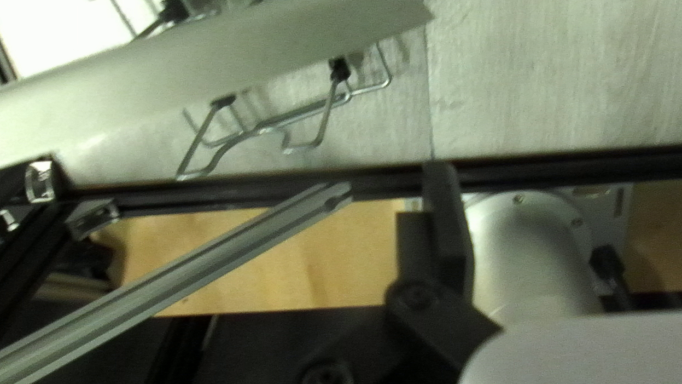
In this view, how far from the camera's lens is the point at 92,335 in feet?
1.251

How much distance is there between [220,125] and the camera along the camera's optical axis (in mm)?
472

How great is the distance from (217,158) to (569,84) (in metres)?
0.279

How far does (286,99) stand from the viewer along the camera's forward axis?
45.6 cm

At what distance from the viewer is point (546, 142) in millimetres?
455

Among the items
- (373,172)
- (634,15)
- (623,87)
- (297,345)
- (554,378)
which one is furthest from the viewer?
(297,345)

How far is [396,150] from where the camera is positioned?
473 millimetres

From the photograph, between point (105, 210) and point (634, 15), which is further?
point (105, 210)

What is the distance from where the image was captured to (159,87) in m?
0.195

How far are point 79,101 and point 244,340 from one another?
0.831 meters

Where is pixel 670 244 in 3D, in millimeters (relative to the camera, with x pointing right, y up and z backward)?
(286, -45, -498)

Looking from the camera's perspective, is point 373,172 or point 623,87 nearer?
point 623,87

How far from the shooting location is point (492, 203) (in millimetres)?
479

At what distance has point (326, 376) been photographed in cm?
10.0

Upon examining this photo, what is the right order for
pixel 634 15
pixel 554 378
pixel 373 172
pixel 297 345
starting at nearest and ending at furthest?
pixel 554 378 < pixel 634 15 < pixel 373 172 < pixel 297 345

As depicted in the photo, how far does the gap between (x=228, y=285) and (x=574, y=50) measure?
368mm

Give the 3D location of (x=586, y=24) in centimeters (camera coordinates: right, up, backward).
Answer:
(17.1, 11.7, -40.3)

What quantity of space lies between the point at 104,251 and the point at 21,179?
90 mm

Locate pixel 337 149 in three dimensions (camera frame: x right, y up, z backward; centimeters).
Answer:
(-0.3, 3.4, -47.7)

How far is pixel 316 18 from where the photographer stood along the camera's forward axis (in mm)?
208

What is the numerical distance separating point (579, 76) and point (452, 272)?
36.1 centimetres

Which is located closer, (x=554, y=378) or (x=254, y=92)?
(x=554, y=378)
